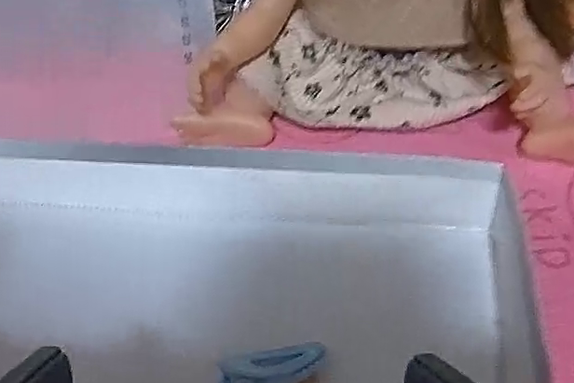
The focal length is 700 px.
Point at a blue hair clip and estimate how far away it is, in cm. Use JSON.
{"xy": [272, 369], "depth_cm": 21.9}
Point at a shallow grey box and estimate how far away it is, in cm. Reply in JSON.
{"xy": [216, 169], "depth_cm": 29.4}
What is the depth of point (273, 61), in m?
0.371
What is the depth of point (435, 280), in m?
0.258
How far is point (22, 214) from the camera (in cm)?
31.3
